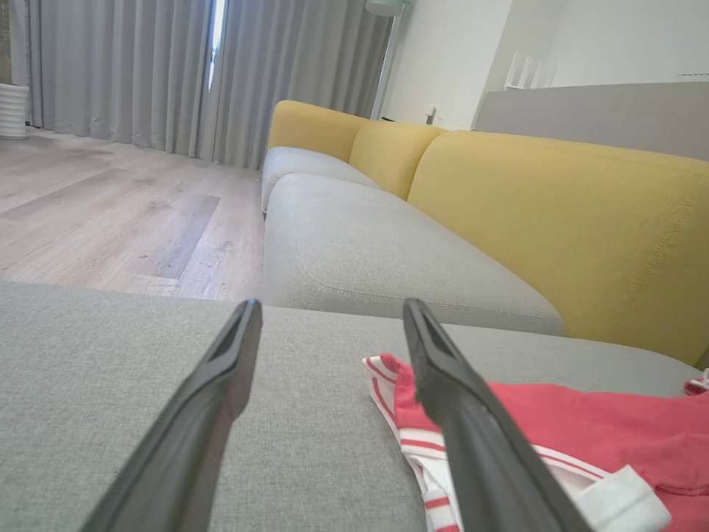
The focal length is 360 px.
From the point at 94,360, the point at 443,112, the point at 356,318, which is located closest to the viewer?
the point at 94,360

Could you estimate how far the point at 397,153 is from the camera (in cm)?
183.0

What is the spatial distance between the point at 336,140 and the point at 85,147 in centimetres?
192.5

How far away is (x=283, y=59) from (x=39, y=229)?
2.654m

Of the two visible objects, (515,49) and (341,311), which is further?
(515,49)

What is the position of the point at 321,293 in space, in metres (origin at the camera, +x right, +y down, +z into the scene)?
(-0.054, 0.044, 0.576)

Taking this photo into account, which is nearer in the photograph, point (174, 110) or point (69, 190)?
point (69, 190)

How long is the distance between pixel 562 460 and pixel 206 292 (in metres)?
1.056

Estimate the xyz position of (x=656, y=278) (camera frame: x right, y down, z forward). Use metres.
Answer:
(0.543, 0.023, 0.668)

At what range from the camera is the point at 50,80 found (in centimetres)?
278.8

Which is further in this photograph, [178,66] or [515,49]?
[178,66]

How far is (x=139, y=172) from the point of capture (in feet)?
7.481

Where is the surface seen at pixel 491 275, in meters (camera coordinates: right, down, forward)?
(0.280, 0.021, 0.760)

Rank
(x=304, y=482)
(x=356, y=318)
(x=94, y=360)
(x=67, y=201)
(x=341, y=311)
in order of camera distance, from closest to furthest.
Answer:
(x=304, y=482) → (x=94, y=360) → (x=356, y=318) → (x=341, y=311) → (x=67, y=201)

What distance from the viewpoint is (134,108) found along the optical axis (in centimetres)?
302.7

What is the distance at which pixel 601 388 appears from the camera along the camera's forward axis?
0.380 m

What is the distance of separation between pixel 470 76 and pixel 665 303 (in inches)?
64.00

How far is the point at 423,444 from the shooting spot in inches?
8.62

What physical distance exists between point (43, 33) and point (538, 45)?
3560 millimetres

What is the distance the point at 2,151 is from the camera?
1.976m

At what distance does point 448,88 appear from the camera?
212.0 cm

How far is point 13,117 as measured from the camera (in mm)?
2239

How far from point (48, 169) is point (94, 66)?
1.577 meters
